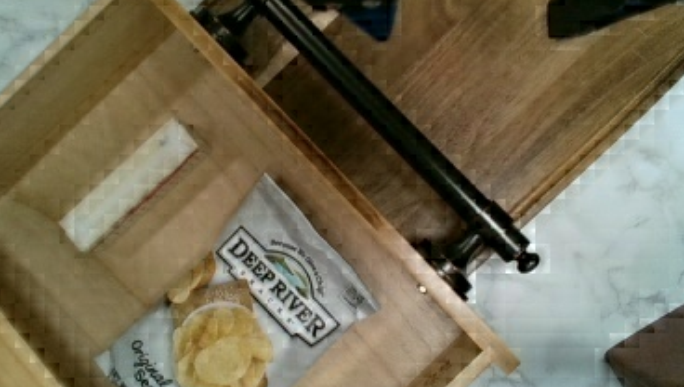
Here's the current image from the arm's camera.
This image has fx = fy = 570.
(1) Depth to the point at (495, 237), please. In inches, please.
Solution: Roughly 14.5 in from the viewpoint.
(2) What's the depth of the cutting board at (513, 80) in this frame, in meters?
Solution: Roughly 0.440 m.
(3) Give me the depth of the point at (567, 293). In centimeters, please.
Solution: About 44.0 cm from the camera.
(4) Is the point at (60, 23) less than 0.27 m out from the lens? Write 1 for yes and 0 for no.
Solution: 0
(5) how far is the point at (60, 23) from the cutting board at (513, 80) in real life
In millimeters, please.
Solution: I get 382 mm.
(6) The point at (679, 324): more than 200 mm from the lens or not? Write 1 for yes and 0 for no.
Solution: 1
